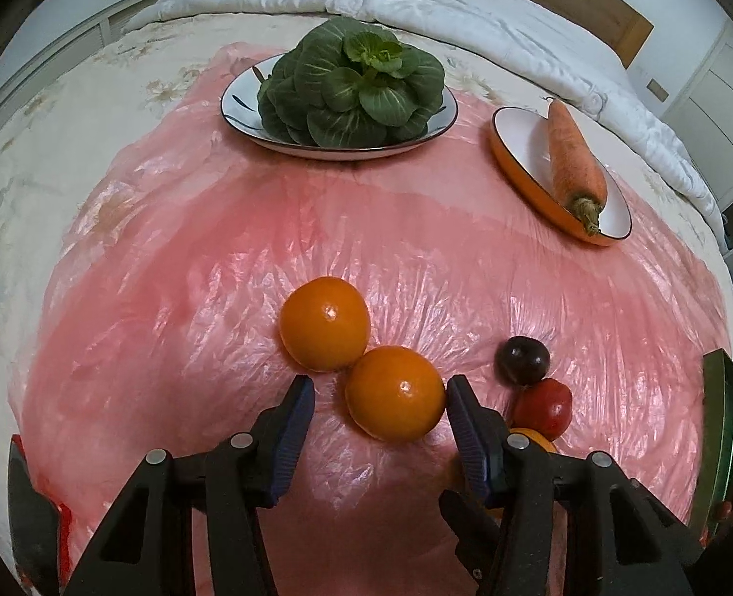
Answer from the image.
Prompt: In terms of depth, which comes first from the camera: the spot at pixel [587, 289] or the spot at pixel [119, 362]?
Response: the spot at pixel [119, 362]

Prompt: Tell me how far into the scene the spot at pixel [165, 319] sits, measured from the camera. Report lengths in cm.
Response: 12.0 cm

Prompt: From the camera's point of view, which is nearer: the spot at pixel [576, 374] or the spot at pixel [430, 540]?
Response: the spot at pixel [430, 540]

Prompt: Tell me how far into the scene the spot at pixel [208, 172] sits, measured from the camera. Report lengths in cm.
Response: 16.5 cm

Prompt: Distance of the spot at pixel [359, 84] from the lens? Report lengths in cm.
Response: 15.4 cm

